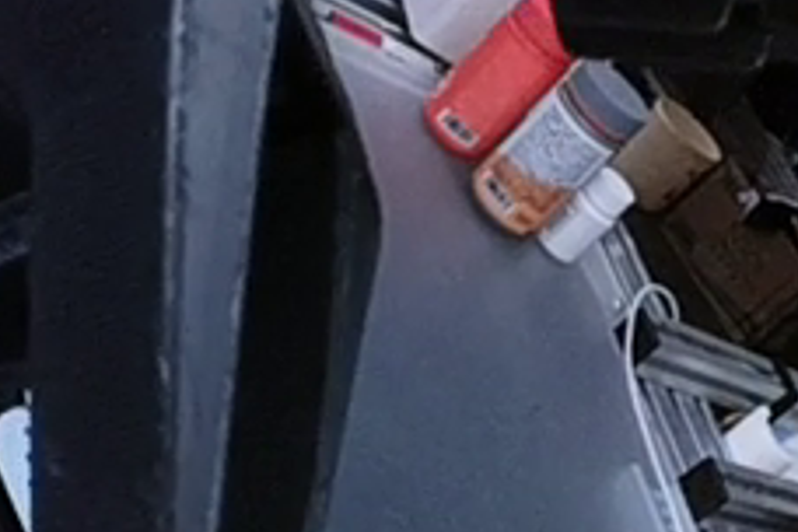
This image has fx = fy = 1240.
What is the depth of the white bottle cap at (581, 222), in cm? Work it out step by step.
Actual size ≈ 6.4 cm
Endpoints: (551, 253), (625, 179)
Apparent size = √((625 - 551)² + (253 - 179)²) = 105 px
Distance = focal length × actual size / apparent size = 1240 × 6.4 / 105 = 75.6 cm
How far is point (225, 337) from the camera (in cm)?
8.5
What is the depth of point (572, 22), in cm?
10.8
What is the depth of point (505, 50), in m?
0.72
